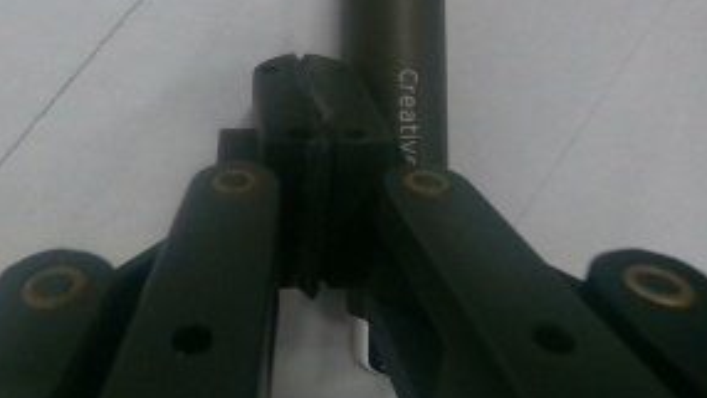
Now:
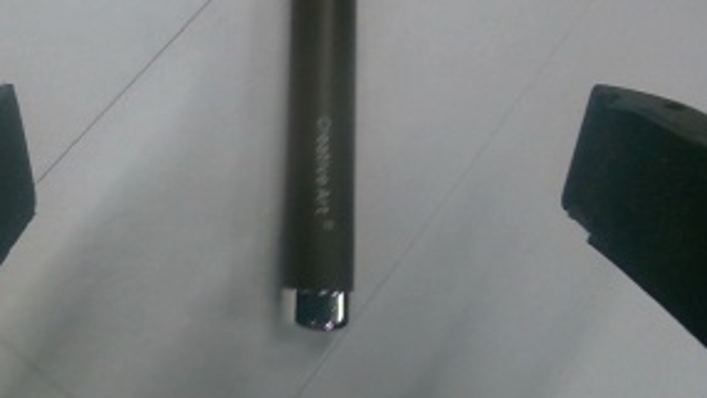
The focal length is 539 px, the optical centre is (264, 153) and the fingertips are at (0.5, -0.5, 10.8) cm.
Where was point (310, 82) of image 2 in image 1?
[382, 18]
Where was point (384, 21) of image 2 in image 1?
out of view
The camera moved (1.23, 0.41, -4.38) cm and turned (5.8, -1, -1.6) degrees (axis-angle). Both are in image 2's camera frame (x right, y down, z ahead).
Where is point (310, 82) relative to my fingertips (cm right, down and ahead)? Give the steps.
In image 1: (382, 18)
Lens distortion: small
With the camera's turn undone = (382, 18) rotated by (-5.8, 1, 1.6) degrees = (392, 78)
Parallax in x = 392 - 310 = 82 px
Pixels from centre = 392 - 264 = 128 px
Depth = (focal length * move right - pixels from centre * move ahead) / parallax = (539 * 1.23 - 128 * (-4.38)) / 82 = (662.97 - (-560.64)) / 82 = 1223.61 / 82 = 14.9 cm
Right of the camera = (x - centre x) * depth / focal length = (310 - 264) * 14.9 / 539 = 1.3 cm
Down from the camera = (y - centre y) * depth / focal length = (82 - 153) * 14.9 / 539 = -2.0 cm
Offset = (right, down, depth) - fingertips = (1.3, -2.0, 14.9) - (0.5, -0.5, 10.8) = (0.8, -1.5, 4.1) cm
Between the fingers? no
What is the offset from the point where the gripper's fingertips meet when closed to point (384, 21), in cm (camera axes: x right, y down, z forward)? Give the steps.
In image 1: out of view, so can't triangulate
Depth ~ 16.7 cm
Right of the camera = (x - centre x) * depth / focal length = (384 - 264) * 16.7 / 539 = 3.7 cm
Down from the camera = (y - centre y) * depth / focal length = (21 - 153) * 16.7 / 539 = -4.1 cm
Offset = (right, down, depth) - fingertips = (3.7, -4.1, 16.7) - (0.5, -0.5, 10.8) = (3.2, -3.6, 5.9) cm
Between the fingers? no
